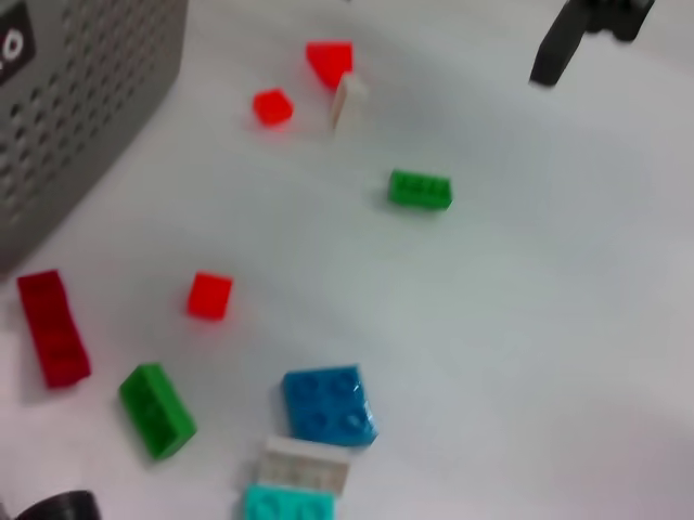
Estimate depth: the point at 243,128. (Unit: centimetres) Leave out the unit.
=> 35.9
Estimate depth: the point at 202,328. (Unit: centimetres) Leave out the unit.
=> 27.9
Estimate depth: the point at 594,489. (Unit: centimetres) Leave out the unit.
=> 27.7
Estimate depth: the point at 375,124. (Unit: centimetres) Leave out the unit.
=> 38.7
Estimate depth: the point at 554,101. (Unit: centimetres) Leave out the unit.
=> 44.8
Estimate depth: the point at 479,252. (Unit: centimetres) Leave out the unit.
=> 34.3
